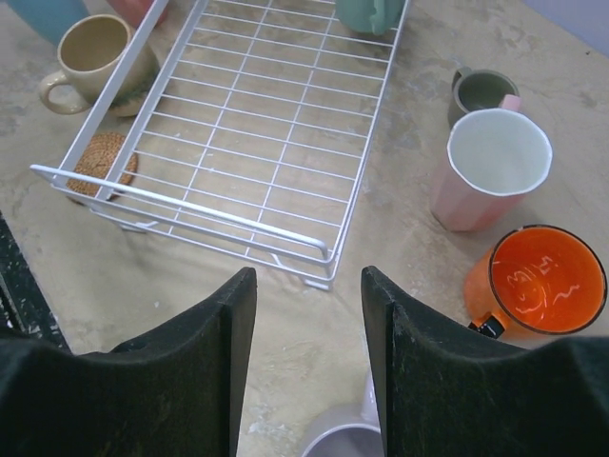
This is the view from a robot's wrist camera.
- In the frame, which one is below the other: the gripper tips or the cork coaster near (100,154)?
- The gripper tips appear below the cork coaster near (100,154) in the frame.
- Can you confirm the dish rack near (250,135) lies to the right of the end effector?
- no
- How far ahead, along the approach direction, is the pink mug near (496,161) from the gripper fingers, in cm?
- Looks like 19 cm.
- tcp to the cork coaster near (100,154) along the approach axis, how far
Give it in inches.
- Approx. 11 in.
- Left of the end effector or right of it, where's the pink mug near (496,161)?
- The answer is right.
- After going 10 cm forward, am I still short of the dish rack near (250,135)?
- yes
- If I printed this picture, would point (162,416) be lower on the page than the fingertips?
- Yes.
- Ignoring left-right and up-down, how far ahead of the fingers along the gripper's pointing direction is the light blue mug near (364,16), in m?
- That'd be 0.38 m.
